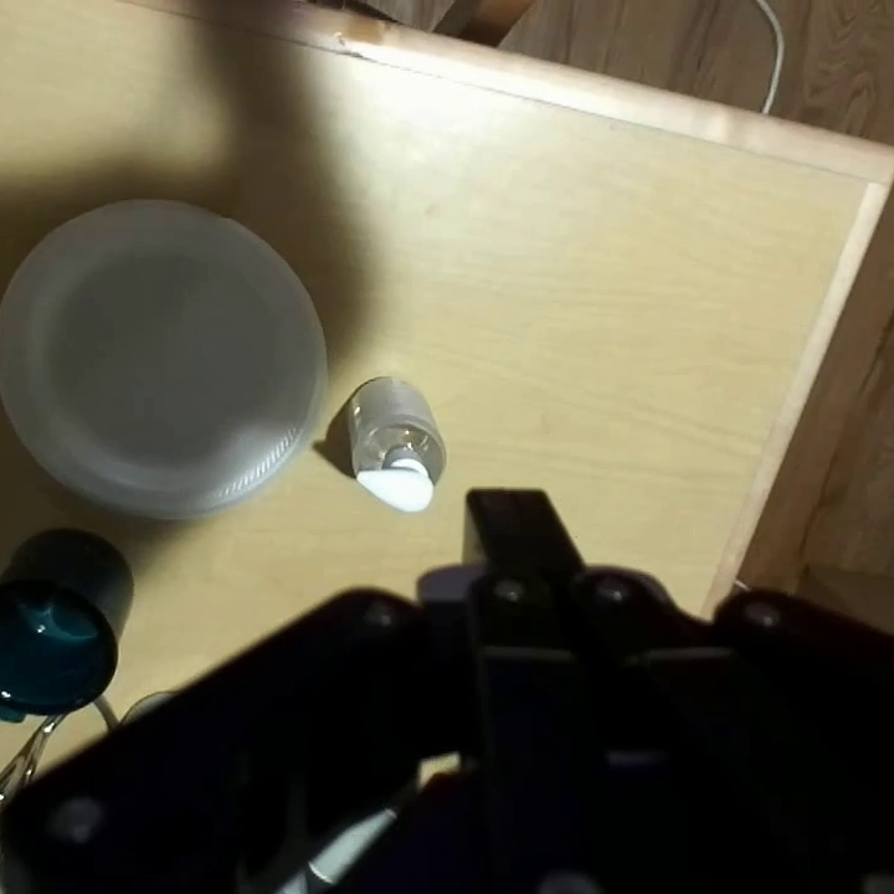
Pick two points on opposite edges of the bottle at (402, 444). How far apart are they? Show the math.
True span ≈ 5.7 cm
Endpoints: (352, 447), (442, 442)
Span in the image = √((442 - 352)² + (447 - 442)²) = 90 px
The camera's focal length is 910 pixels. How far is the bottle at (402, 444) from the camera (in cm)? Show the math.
Distance from the camera = focal length × true span / span in the image = 910 × 5.7 / 90 = 57.6 cm
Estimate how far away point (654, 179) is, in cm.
60.8
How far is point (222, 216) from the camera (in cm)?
59.9
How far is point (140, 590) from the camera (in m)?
0.69
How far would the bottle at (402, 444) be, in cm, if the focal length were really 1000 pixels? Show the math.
Distance from the camera = focal length × true span / span in the image = 1000 × 5.7 / 90 = 63.3 cm
